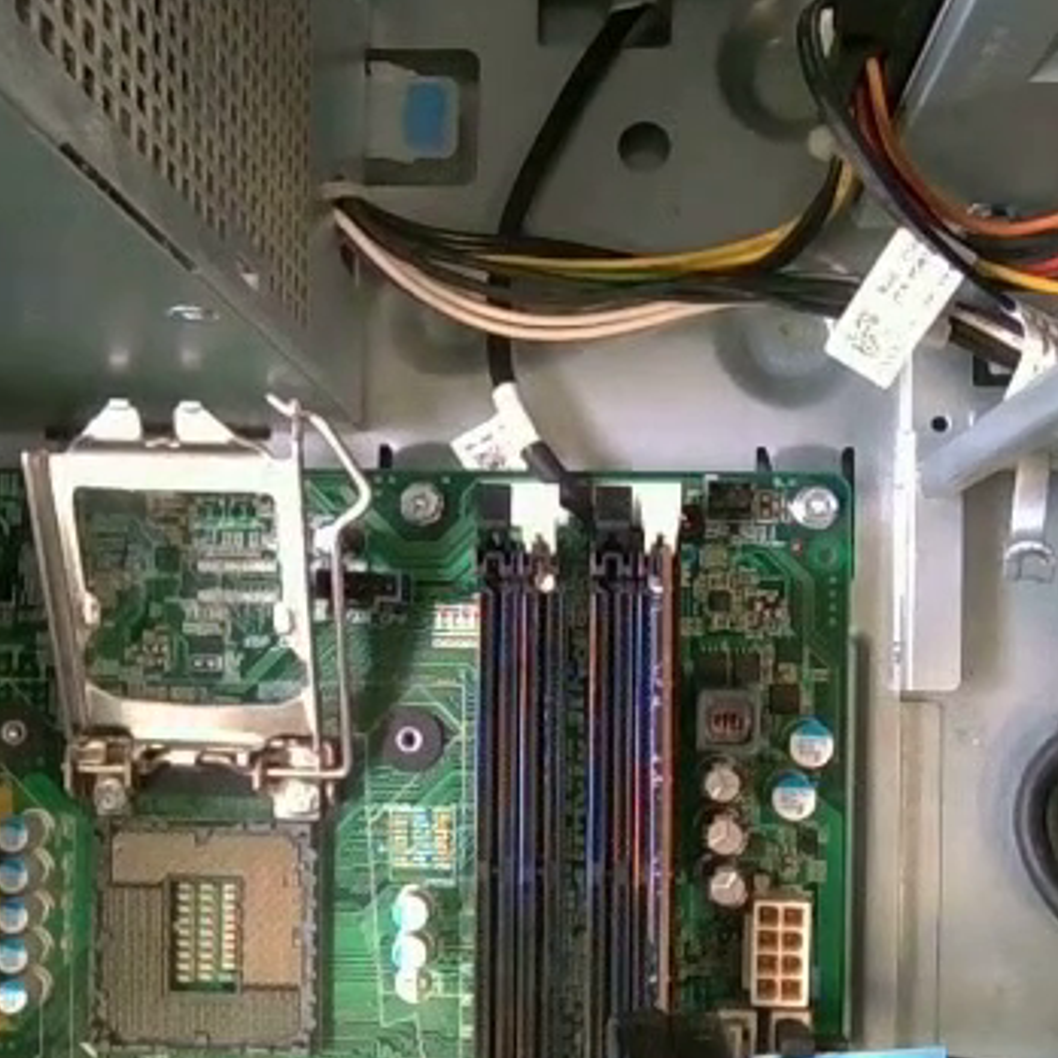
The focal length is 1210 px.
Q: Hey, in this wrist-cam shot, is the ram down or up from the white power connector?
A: Up.
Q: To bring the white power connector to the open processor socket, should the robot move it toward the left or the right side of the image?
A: Left.
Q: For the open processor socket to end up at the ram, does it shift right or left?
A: Right.
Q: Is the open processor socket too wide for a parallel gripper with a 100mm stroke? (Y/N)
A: N.
